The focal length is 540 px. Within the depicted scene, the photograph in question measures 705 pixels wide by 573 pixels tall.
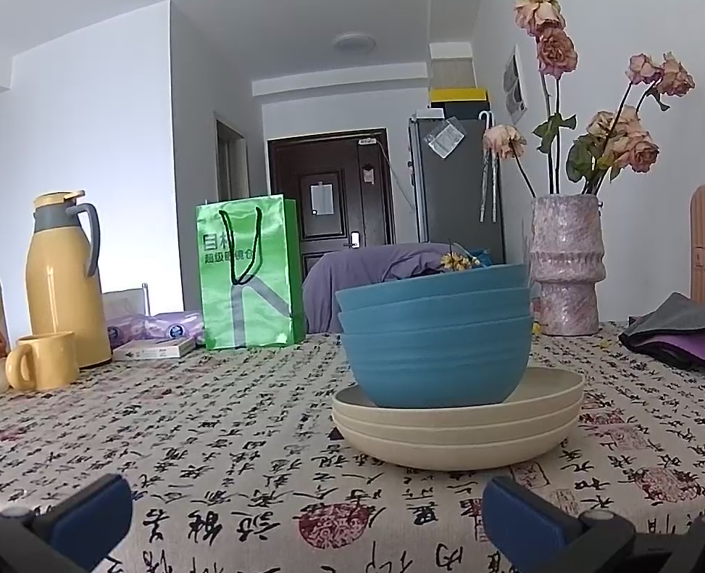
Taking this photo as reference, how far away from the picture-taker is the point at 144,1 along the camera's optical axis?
2.959 m

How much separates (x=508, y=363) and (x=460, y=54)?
13.484ft

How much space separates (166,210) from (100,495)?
127.25 inches

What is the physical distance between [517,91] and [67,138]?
2.758 metres

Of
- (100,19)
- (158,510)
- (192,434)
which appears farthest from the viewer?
(100,19)

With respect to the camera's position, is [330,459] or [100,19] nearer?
[330,459]

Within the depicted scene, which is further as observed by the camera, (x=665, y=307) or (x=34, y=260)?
(x=34, y=260)

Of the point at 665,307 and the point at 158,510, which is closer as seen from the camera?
the point at 158,510

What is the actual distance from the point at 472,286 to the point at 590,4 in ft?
4.775

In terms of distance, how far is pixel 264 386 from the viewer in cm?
63.2

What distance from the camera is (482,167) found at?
11.048ft

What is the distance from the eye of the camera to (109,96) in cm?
310.0

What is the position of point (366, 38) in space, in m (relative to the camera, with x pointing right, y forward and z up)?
(0.139, 4.014, 2.000)

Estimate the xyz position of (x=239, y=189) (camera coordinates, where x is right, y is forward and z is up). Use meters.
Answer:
(-0.961, 4.552, 0.848)

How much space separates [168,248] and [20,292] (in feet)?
3.979

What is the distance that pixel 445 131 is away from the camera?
3.385m

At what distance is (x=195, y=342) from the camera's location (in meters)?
0.988

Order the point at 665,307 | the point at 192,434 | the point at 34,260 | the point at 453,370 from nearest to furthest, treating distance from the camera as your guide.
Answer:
the point at 453,370 → the point at 192,434 → the point at 665,307 → the point at 34,260

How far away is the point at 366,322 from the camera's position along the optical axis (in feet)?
1.214

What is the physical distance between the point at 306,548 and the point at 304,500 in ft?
0.134

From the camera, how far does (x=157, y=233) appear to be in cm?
312.7

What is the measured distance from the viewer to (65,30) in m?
3.074

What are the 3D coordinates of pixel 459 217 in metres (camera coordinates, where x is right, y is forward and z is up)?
(0.687, 3.429, 0.449)
